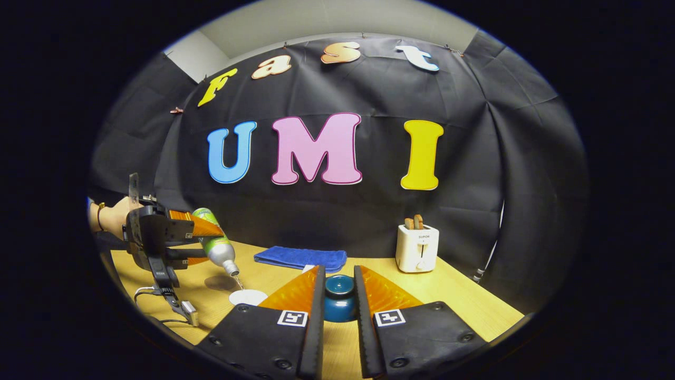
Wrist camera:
line length the blue cloth @ x=300, y=258 to the toaster @ x=416, y=247: 39.5 centimeters.
the blue cloth @ x=300, y=258 distance from viewpoint: 56.5 centimeters.
deeper of the point at x=336, y=111 and the toaster @ x=416, y=247: The point at x=336, y=111.
the point at x=259, y=284 to the dark blue lid @ x=339, y=298 dist: 40.2 centimeters.
